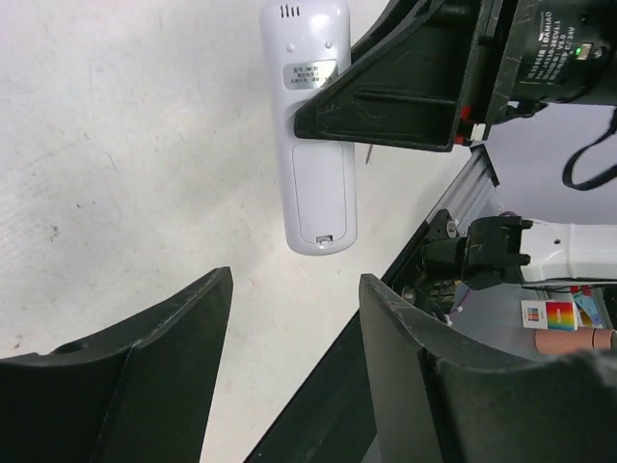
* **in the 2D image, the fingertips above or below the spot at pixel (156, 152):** below
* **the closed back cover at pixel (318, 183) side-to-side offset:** right 0.4in
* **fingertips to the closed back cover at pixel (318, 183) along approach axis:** 2.9in
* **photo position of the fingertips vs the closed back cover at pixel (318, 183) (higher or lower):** lower
